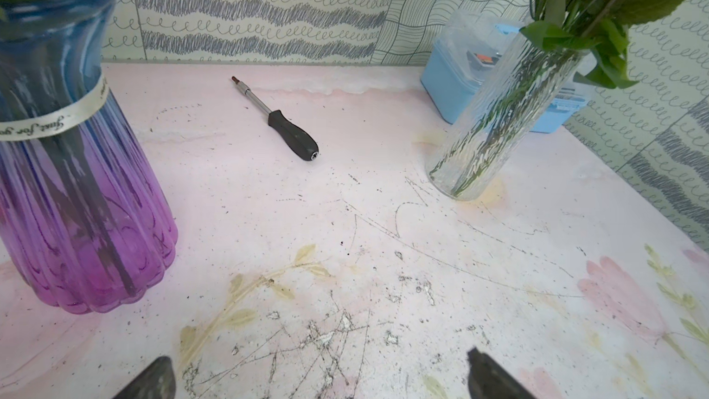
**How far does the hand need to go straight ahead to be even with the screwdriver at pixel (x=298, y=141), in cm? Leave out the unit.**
32.2

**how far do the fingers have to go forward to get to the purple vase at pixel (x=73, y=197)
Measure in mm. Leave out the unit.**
91

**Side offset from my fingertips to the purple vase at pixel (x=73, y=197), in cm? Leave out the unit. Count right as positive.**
-13.7

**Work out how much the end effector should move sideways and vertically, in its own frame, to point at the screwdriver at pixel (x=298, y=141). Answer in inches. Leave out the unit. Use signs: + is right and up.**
[-1.2, -1.3]

